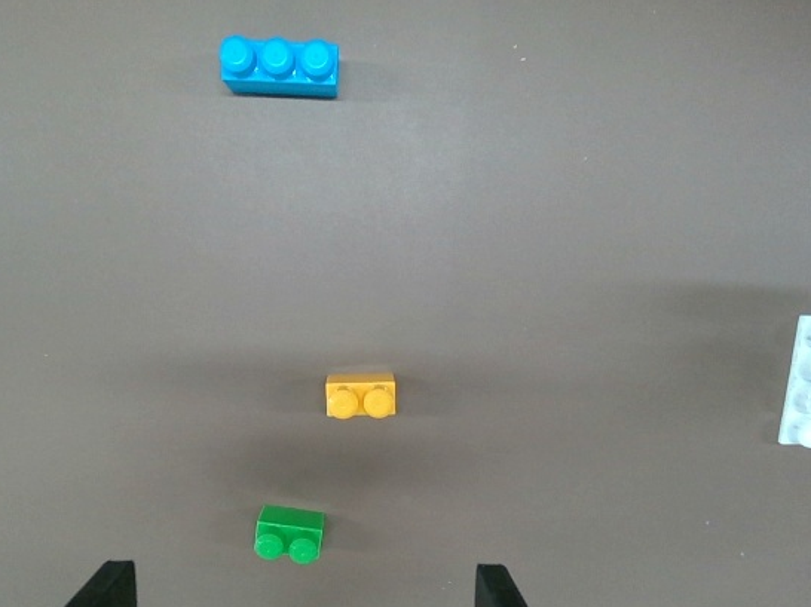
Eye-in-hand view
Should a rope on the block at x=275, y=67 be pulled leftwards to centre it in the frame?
No
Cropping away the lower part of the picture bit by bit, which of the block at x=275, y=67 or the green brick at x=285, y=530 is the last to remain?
The block
